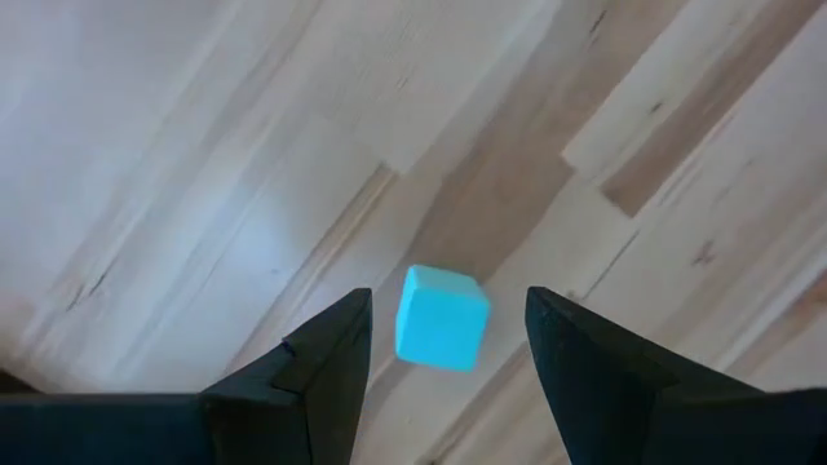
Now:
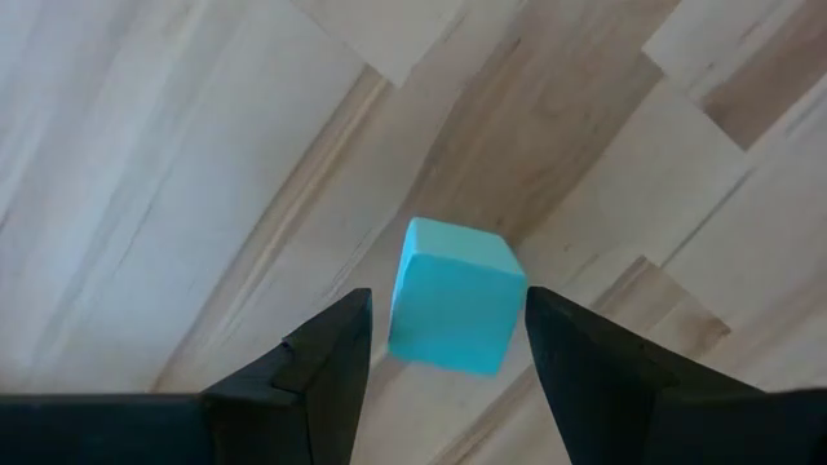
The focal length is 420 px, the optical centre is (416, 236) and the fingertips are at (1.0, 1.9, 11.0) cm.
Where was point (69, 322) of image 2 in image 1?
[148, 343]
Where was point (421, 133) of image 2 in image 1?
[417, 208]
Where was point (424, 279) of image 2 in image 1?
[421, 306]
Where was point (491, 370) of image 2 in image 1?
[468, 367]
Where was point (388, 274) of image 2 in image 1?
[392, 306]
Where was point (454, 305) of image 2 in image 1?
[443, 321]
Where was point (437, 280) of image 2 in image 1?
[430, 307]
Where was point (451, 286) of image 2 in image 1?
[442, 309]
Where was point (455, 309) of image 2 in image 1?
[444, 324]
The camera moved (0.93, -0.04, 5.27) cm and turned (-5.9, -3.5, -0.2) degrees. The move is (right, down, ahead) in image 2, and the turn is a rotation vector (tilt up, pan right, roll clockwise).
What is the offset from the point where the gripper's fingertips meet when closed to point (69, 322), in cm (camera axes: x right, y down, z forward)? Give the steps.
Match in image 1: (148, 343)
Lens distortion: small
With the camera's turn undone = (148, 343) rotated by (5.9, 3.5, 0.2) degrees = (187, 294)
Disparity in x = 187 - 69 = 118 px
Pixels from centre = 187 - 416 = -229 px
Depth = (focal length * move right - pixels from centre * move ahead) / disparity = (420 * 0.93 - (-229) * 5.27) / 118 = (390.6 - (-1206.83)) / 118 = 1597.43 / 118 = 13.5 cm
Right of the camera ≈ -11.3 cm
Down from the camera ≈ 2.8 cm
Offset = (right, down, depth) - fingertips = (-11.3, 2.8, 13.5) - (1.0, 1.9, 11.0) = (-12.3, 0.9, 2.5) cm
Would closing now pinch that exact spot? no
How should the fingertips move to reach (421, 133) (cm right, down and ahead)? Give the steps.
Match in image 1: (417, 208)
Lens distortion: small
With the camera's turn undone = (417, 208) rotated by (5.9, 3.5, 0.2) degrees = (443, 164)
Disparity in y = 164 - 133 = 31 px
Pixels from centre = 164 - 236 = -72 px
Depth = (focal length * move down - pixels from centre * move ahead) / disparity = (420 * (-0.04) - (-72) * 5.27) / 31 = (-16.8 - (-379.44)) / 31 = 362.64 / 31 = 11.7 cm
Right of the camera = (x - centre x) * depth / focal length = (421 - 416) * 11.7 / 420 = 0.1 cm
Down from the camera = (y - centre y) * depth / focal length = (133 - 236) * 11.7 / 420 = -2.9 cm
Offset = (right, down, depth) - fingertips = (0.1, -2.9, 11.7) - (1.0, 1.9, 11.0) = (-0.9, -4.8, 0.7) cm
Would closing now pinch that exact spot? no
